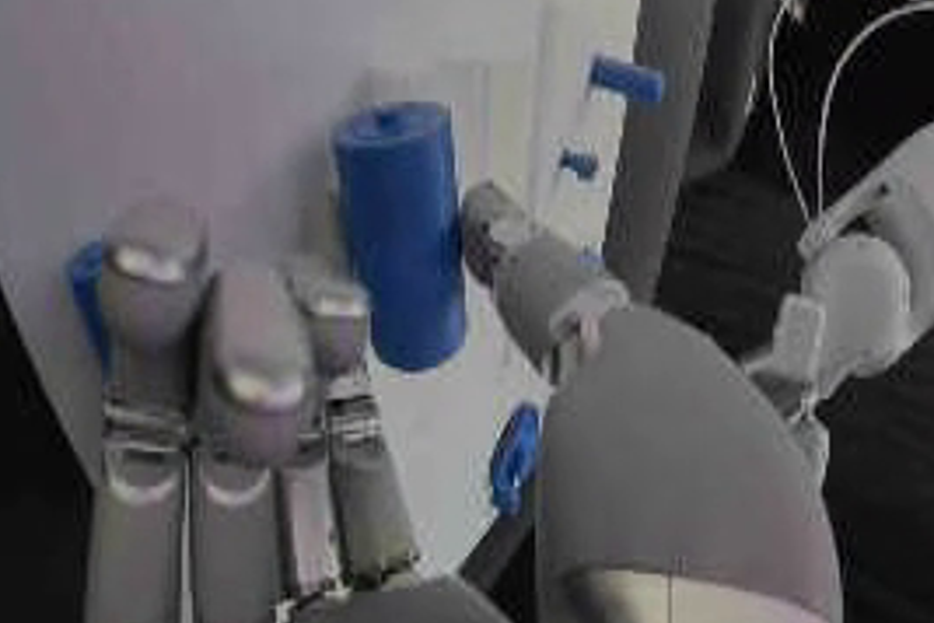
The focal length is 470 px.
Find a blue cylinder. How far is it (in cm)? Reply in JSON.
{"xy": [400, 197], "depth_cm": 12.5}
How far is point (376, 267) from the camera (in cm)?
13.8
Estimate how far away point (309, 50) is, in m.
0.123
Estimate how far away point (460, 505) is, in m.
0.325
